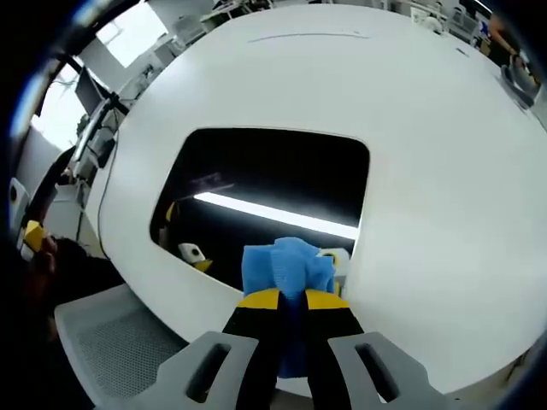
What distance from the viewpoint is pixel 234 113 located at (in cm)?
20.7

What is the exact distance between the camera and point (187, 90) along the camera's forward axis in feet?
0.910

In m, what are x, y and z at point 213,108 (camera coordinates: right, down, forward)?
(-0.106, -0.149, 0.223)

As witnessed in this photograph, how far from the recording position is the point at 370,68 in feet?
0.608

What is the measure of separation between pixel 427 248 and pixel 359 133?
0.414 feet

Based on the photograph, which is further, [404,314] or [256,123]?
[256,123]

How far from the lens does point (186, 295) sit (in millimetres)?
151

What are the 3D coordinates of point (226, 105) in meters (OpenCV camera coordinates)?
(-0.084, -0.149, 0.218)

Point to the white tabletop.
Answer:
(444, 154)

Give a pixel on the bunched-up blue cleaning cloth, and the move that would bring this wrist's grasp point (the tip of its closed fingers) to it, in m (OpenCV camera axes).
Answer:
[286,269], offset (-0.010, -0.017, -0.019)

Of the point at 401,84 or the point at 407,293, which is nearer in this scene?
the point at 407,293

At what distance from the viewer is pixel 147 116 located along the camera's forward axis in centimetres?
30.4

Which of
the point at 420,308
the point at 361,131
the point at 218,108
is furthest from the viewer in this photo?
the point at 218,108

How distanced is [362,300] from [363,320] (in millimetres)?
18

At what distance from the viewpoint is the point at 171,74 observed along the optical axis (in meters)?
0.375

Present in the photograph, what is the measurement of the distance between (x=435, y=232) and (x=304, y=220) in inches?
4.68

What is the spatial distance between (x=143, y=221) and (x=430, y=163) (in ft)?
1.165

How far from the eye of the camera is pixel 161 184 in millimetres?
204

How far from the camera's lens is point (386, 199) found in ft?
0.442
